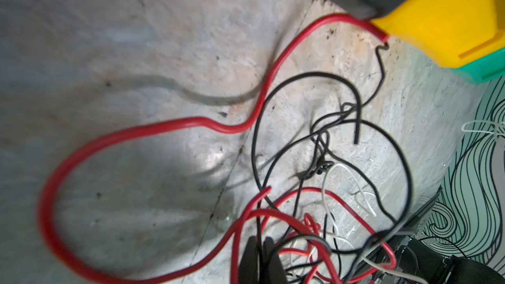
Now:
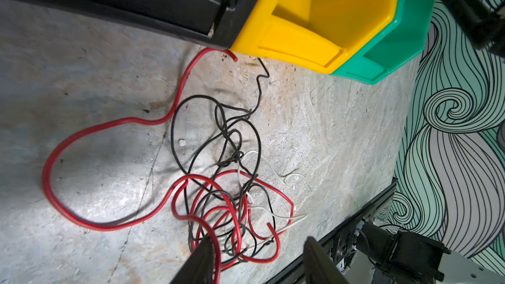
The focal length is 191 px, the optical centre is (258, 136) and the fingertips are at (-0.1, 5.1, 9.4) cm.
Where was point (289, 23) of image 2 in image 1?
out of view
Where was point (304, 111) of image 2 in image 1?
[391, 114]
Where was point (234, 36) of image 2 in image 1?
out of view
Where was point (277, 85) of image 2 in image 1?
[375, 79]
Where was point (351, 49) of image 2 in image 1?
out of view
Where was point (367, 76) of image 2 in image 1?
[482, 72]
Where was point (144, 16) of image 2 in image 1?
out of view
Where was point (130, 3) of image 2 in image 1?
out of view
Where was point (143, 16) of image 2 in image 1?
out of view
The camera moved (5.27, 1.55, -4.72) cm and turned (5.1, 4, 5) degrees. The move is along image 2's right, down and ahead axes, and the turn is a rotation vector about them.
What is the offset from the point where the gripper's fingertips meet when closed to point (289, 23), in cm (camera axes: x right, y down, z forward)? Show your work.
Match in image 1: out of view, so can't triangulate
Estimated depth ≈ 12.8 cm
Right of the camera ≈ 2.1 cm
Down from the camera ≈ -7.1 cm
From the fingertips = (right, down, depth) - fingertips = (2.1, -7.1, 12.8) - (-0.1, 5.1, 9.4) = (2.2, -12.2, 3.4) cm
Would the fingertips close on that exact spot? no
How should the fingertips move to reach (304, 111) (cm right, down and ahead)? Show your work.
Match in image 1: (391, 114)
Lens distortion: small
With the camera's turn undone = (391, 114) rotated by (-5.1, -4, -5) degrees = (370, 121)
Shift in x = 370 - 304 = 66 px
Pixels from centre = 370 - 258 = 112 px
Depth = (focal length × move right - pixels from centre × move ahead) / shift = (191 × 5.27 - 112 × (-4.72)) / 66 = (1006.57 - (-528.64)) / 66 = 1535.21 / 66 = 23.3 cm
Right of the camera ≈ 5.6 cm
Down from the camera ≈ -2.8 cm
From the fingertips = (right, down, depth) - fingertips = (5.6, -2.8, 23.3) - (-0.1, 5.1, 9.4) = (5.7, -7.9, 13.9) cm
Would the fingertips close on that exact spot? no
